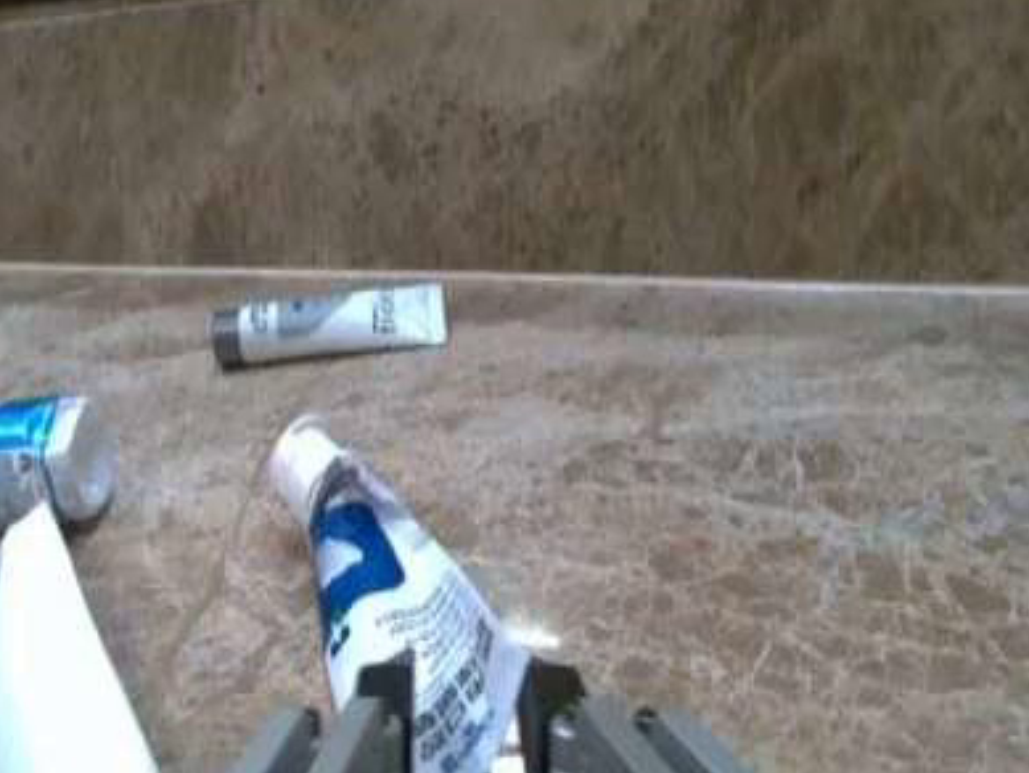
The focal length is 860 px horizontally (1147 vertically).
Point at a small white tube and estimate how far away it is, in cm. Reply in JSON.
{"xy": [376, 318], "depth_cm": 42.8}
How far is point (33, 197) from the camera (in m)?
0.578
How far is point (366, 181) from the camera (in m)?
0.486
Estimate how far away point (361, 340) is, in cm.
42.6
